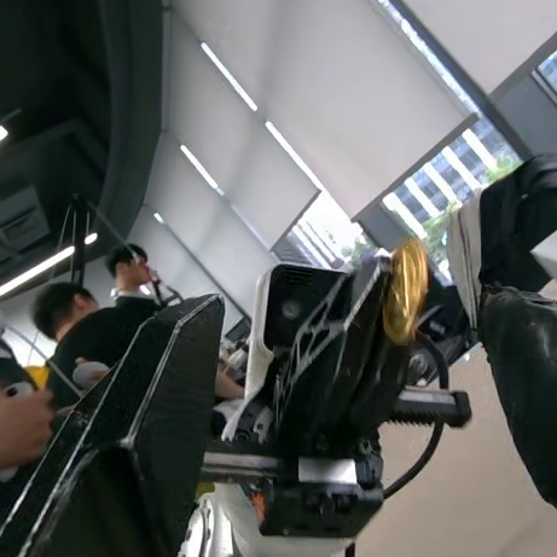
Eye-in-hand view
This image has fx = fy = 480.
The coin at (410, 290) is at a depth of 9.1 centimeters.
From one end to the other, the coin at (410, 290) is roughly 2.3 centimeters.
